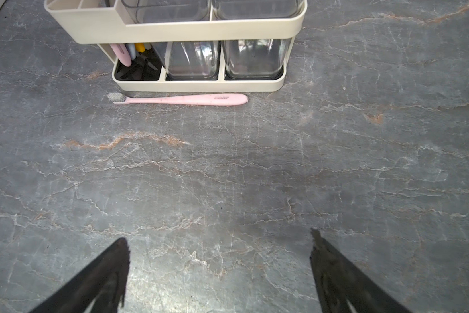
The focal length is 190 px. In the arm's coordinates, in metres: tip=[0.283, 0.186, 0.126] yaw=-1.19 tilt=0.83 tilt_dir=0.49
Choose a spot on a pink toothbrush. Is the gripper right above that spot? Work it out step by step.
Pink toothbrush: pixel (208, 99)
Spot straight below the gripper: (232, 234)
Offset right in the image: about -0.027 m
Offset up in the image: about 0.146 m
Image right, in the arm's axes = (cos(yaw), sin(yaw)) = (cos(-1.19), sin(-1.19)) = (0.372, -0.928)
Image up, in the arm's axes = (-sin(yaw), cos(yaw)) = (0.928, 0.372)
Move = offset right * image right + offset up * image up = -0.027 * (0.372, -0.928) + 0.146 * (0.928, 0.372) = (0.125, 0.079) m
Goal = tip + move = (0.283, 0.186) + (0.125, 0.079) = (0.408, 0.265) m
Distance to move = sqrt(0.125^2 + 0.079^2) = 0.148 m
Lined up (within 0.02 m)? 0.148 >= 0.02, so no
